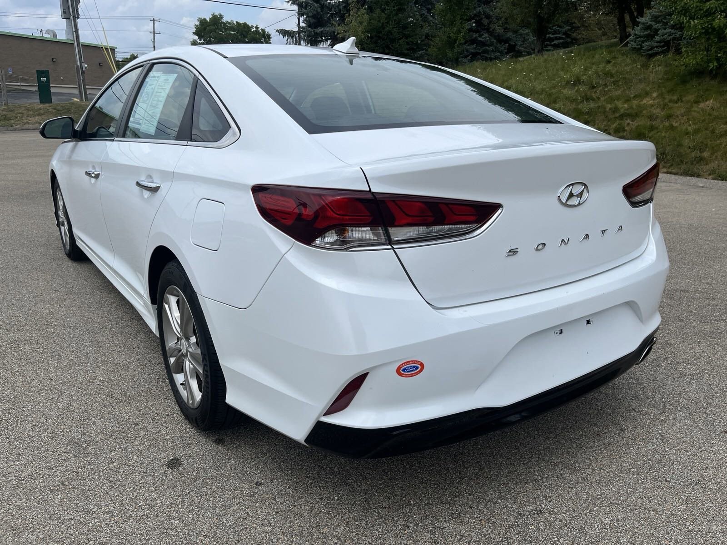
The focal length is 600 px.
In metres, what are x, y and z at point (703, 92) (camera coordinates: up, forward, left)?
(3.88, 12.95, -7.32)

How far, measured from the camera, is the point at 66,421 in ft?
8.45

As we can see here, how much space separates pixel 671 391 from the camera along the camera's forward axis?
280 cm

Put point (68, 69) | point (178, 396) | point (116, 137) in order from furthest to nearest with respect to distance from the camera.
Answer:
point (68, 69)
point (116, 137)
point (178, 396)

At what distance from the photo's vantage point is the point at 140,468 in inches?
88.4

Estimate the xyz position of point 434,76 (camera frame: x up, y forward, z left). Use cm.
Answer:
(94, 288, -34)

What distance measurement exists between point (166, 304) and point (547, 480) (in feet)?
5.44

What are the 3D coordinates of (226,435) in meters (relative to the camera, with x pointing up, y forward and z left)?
(-0.67, 2.45, 0.56)

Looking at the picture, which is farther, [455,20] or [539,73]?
[455,20]

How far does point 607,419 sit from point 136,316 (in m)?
2.79

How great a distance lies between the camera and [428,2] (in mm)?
35594

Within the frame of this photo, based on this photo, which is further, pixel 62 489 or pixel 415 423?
pixel 62 489

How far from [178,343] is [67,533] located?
2.76 feet

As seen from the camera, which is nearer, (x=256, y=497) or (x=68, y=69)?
(x=256, y=497)

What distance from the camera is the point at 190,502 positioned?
6.73 feet

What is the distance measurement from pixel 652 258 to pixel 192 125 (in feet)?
6.15

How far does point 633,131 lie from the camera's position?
12375mm

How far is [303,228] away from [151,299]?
1.34 m

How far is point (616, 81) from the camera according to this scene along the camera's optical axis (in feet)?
48.6

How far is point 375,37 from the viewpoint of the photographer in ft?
104

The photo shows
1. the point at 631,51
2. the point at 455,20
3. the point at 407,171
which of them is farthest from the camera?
the point at 455,20

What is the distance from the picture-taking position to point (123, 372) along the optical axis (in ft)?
9.99

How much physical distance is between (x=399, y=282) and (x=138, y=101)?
219 centimetres
